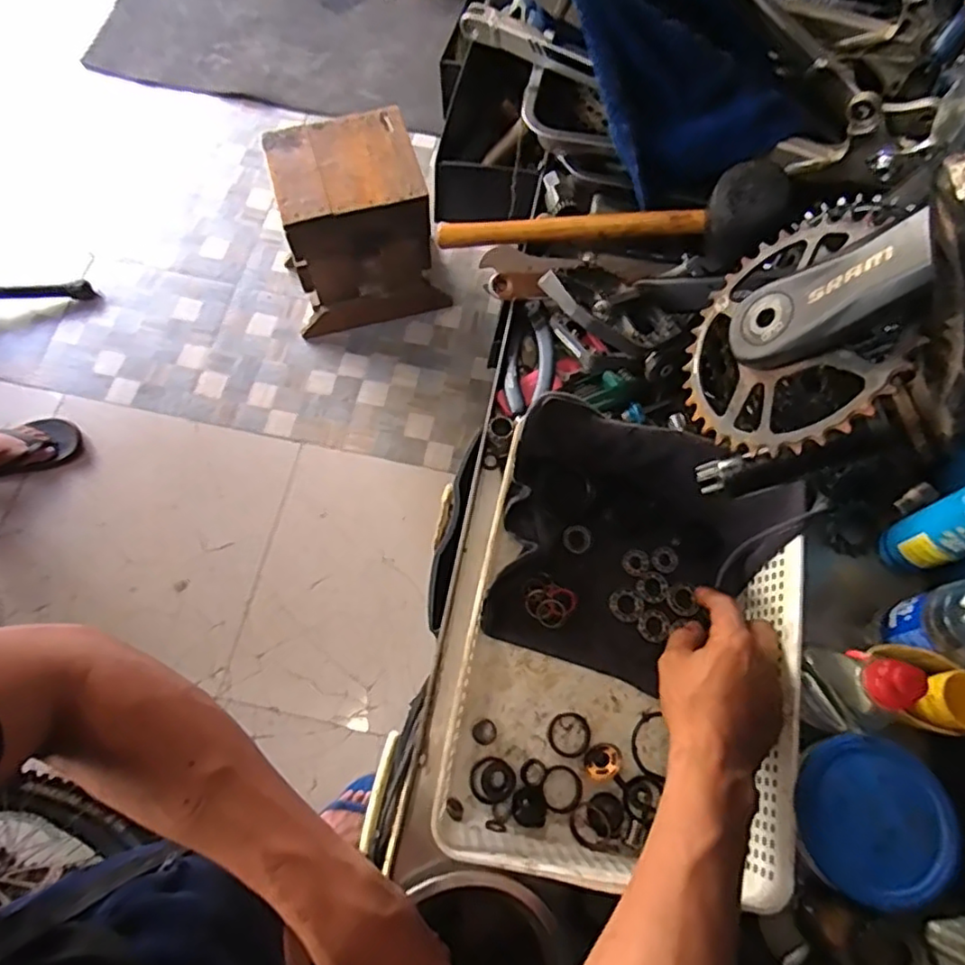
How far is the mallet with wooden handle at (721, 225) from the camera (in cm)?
62.5
